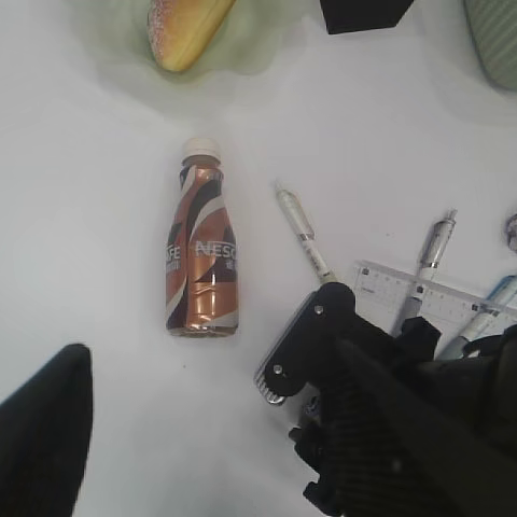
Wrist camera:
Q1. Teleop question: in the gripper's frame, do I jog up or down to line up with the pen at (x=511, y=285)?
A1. down

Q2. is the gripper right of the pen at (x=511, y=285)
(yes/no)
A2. No.

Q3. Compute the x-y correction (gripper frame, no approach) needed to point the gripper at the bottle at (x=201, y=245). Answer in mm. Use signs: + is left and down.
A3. [2, 76]

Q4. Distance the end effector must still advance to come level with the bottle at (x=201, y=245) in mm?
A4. 277

